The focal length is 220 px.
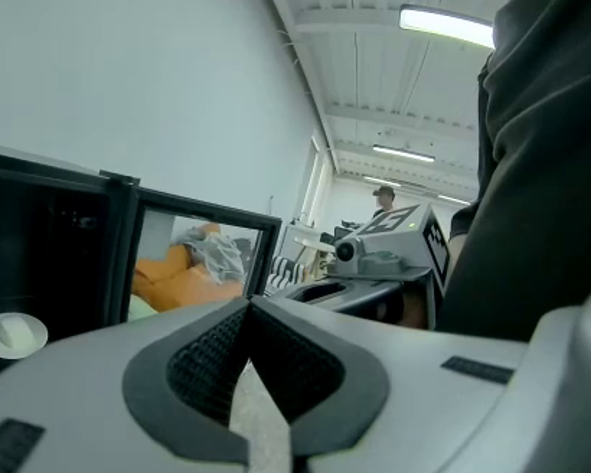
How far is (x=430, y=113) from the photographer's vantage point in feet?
9.955

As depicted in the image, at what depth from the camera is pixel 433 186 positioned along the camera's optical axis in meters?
5.048

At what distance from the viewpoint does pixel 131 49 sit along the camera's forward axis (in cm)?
55.7

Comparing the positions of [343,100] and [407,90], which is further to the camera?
[343,100]

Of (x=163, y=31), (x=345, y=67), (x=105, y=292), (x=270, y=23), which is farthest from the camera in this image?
(x=345, y=67)

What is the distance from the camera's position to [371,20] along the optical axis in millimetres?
1404

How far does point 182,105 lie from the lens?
977 millimetres

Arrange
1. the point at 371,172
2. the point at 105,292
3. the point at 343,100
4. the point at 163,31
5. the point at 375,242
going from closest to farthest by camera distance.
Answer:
the point at 375,242
the point at 105,292
the point at 163,31
the point at 343,100
the point at 371,172

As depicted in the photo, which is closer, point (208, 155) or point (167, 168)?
point (167, 168)

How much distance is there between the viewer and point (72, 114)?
0.466 metres

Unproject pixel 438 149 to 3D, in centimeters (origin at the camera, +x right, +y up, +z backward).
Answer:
(295.6, 157.5, -393.3)

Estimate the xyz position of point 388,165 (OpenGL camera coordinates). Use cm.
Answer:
(224.3, 158.5, -493.3)

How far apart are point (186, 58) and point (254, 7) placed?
1.027 meters

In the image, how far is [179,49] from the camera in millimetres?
788

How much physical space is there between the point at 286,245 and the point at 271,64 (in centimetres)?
263.0

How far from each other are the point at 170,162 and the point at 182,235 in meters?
0.852

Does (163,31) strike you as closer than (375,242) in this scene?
No

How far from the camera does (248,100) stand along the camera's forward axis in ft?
5.206

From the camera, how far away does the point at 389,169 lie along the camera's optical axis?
5.052 meters

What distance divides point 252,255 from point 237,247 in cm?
4.9

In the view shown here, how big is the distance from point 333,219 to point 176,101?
479.4cm

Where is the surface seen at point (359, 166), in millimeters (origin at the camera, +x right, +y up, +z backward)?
(1604, 1636, -5153)

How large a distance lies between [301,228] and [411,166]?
3.169 m
